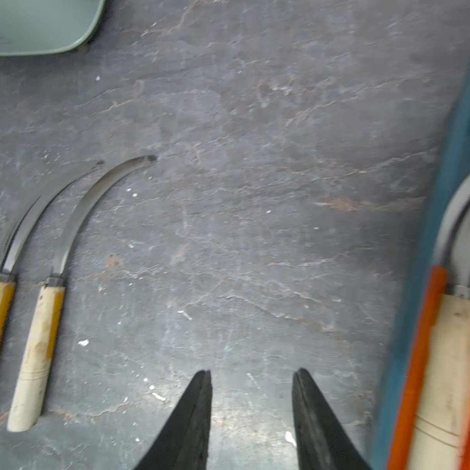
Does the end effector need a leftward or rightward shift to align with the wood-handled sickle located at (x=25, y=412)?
Left.

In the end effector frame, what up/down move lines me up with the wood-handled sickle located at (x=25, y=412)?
16.7 centimeters down.

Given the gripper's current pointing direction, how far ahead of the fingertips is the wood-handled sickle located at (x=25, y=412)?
9.0 centimeters.

